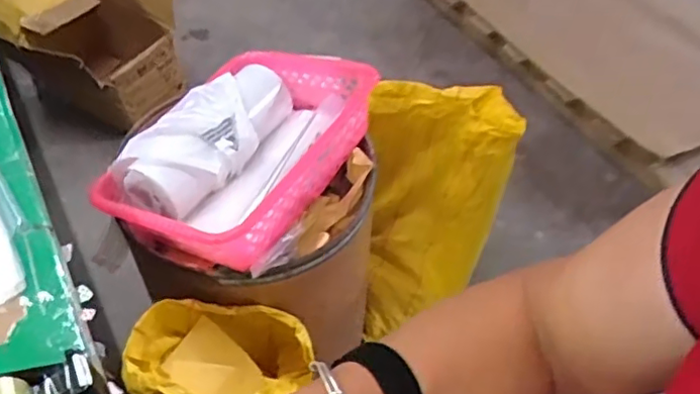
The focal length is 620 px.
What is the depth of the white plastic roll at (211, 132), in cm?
82.7
